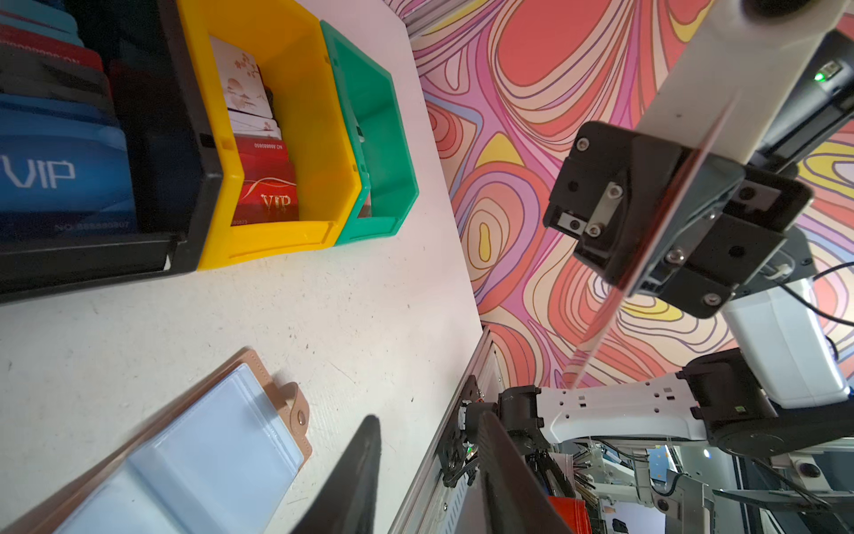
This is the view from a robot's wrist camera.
Which direction in the picture, right or left, would the red card at pixel (87, 58) travel if it were pushed directly away from the gripper? Return JSON.

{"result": "left"}

If the gripper pulled the red card at pixel (87, 58) sideways toward itself, which way would the red card at pixel (87, 58) slide, right or left, from the camera's view? Return JSON.

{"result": "right"}

